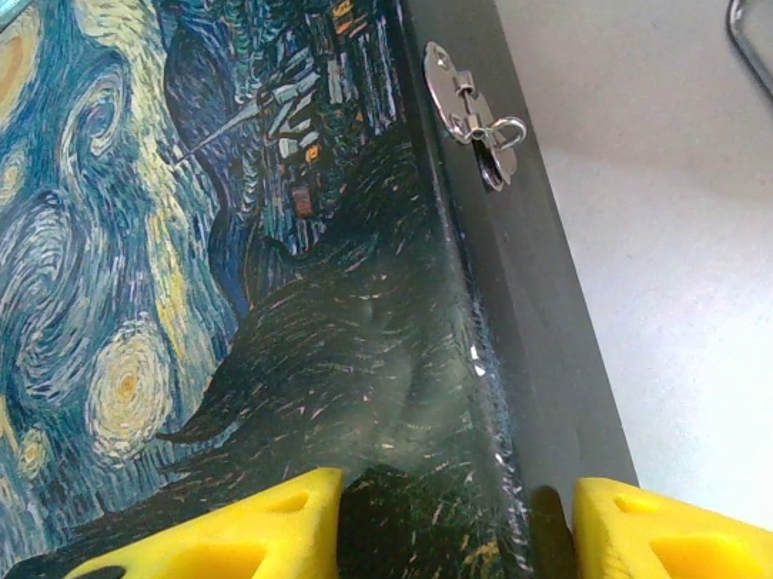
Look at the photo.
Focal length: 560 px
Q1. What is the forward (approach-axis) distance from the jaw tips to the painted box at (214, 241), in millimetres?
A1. Around 53 mm forward.

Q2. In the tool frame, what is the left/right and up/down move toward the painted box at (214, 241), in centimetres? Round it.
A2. It's 6 cm to the left and 3 cm up.

